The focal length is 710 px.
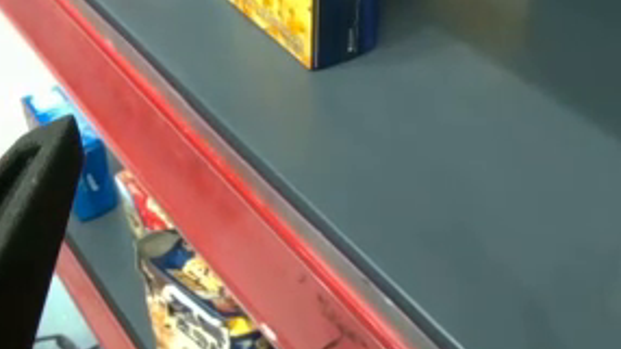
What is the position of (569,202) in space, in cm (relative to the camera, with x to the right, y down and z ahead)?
(9.9, 1.1, 27.1)

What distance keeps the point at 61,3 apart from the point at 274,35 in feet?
0.401

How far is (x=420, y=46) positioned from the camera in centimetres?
34.6

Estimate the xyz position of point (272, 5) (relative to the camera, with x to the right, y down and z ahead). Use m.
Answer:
(-0.018, -0.082, 0.344)

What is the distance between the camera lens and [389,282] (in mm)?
245

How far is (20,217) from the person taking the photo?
9.5 centimetres

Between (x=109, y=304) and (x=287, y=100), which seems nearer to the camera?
(x=287, y=100)

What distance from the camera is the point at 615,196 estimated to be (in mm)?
274

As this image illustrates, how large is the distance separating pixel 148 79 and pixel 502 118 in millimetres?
162

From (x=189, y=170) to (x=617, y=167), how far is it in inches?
7.02

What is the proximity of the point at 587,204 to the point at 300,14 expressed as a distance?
0.151 m

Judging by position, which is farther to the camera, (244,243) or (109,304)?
(109,304)

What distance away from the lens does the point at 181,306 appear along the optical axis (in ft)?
1.797

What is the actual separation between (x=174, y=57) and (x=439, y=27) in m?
0.133

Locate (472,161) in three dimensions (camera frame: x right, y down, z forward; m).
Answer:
(0.065, -0.005, 0.288)

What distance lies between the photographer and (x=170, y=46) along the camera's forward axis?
1.132 ft

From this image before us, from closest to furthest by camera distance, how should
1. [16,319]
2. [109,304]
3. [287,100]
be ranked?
1. [16,319]
2. [287,100]
3. [109,304]

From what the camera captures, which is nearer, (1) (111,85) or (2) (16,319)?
(2) (16,319)

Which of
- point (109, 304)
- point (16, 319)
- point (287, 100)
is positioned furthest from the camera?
point (109, 304)

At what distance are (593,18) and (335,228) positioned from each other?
20.1 cm

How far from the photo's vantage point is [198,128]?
0.313 m

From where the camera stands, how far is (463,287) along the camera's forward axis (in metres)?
0.244

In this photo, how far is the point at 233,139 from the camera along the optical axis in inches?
11.81
